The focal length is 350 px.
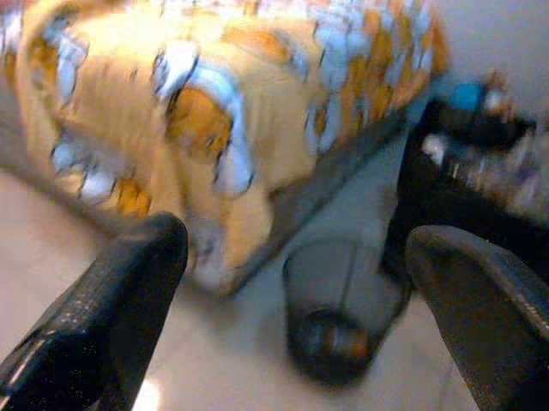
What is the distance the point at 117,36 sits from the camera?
646 mm

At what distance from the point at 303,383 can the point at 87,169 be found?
0.700 meters

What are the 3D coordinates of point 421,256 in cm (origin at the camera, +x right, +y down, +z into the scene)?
(4.1, 1.5, 9.7)

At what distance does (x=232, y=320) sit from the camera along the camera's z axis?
87.0 cm

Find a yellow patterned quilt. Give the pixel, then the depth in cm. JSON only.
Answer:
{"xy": [215, 94], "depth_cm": 57.0}

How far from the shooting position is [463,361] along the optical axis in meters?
0.080

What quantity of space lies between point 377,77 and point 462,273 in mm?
1109

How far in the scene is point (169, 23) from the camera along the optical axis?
688 mm

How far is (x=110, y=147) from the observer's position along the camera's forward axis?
72.0cm

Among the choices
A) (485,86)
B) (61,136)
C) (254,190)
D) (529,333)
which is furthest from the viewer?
(485,86)

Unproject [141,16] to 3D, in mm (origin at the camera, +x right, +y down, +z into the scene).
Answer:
(-276, -386, 725)

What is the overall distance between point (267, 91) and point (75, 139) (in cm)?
44.9

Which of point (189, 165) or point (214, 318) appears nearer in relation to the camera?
point (189, 165)

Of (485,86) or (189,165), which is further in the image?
(485,86)

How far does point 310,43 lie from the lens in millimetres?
763

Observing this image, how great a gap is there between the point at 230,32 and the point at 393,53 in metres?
0.687

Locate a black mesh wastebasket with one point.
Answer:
(340, 295)

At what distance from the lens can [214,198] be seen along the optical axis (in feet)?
2.091

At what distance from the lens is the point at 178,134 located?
603mm
